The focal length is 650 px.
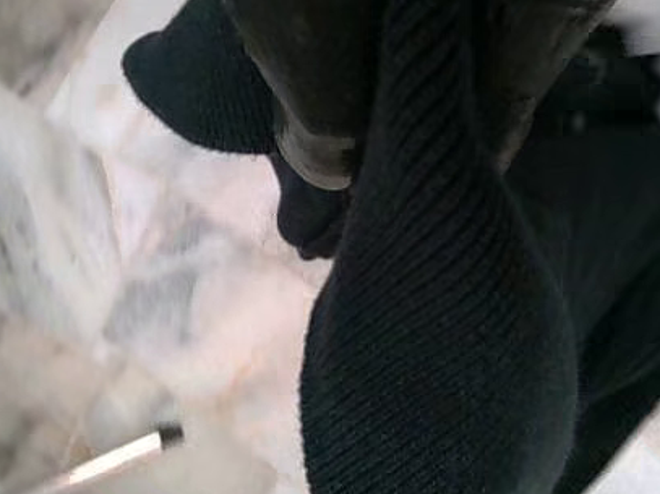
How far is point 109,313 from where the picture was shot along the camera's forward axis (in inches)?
36.27

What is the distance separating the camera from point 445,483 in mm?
67

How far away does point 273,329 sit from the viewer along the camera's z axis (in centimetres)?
83.6

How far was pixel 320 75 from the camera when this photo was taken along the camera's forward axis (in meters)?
0.06

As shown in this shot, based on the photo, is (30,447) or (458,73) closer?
(458,73)

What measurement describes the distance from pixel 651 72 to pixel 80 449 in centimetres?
92.6

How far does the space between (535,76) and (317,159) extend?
0.102 ft

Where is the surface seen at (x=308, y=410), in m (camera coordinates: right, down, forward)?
(-0.002, 0.018, 0.073)

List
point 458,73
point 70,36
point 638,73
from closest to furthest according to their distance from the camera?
1. point 458,73
2. point 638,73
3. point 70,36

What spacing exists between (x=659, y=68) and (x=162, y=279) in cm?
64.5

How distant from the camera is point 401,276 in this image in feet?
0.21

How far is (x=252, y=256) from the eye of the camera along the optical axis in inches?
32.37

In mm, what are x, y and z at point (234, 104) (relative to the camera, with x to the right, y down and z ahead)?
(-15, -23, 105)

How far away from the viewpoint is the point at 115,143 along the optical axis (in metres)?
0.86

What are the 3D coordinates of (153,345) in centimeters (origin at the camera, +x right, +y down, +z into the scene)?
(-24.3, 13.7, 90.8)

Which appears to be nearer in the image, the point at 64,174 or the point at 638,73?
the point at 638,73

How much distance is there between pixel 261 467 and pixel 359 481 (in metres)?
0.87

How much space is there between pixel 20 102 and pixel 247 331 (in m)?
0.45

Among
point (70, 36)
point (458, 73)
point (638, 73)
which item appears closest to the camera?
point (458, 73)

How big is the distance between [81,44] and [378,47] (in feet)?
2.89

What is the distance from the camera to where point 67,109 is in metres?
0.87

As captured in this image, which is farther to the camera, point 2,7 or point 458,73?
point 2,7

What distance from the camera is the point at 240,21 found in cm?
6.2
